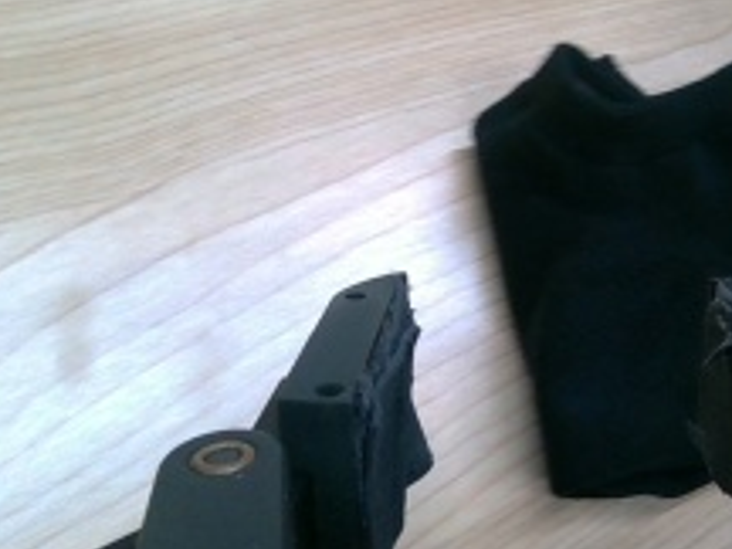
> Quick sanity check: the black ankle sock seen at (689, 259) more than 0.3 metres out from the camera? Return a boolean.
false
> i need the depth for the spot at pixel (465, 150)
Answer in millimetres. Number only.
169
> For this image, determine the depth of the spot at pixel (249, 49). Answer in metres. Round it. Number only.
0.17
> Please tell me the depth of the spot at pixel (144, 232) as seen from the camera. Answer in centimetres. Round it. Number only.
15
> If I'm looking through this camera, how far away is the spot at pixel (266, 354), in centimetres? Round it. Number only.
14
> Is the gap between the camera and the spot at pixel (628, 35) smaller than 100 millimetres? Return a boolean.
false
